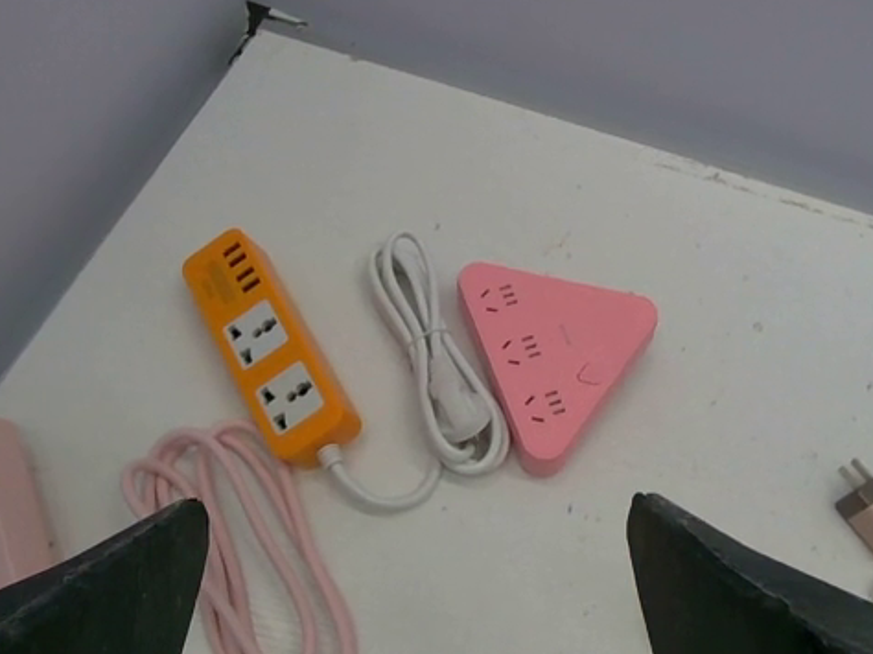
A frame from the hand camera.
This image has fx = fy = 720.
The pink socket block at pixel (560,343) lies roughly 12.6 inches from the fingertips.
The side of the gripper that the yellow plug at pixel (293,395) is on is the left.
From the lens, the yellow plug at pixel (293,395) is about 16.3 inches away.
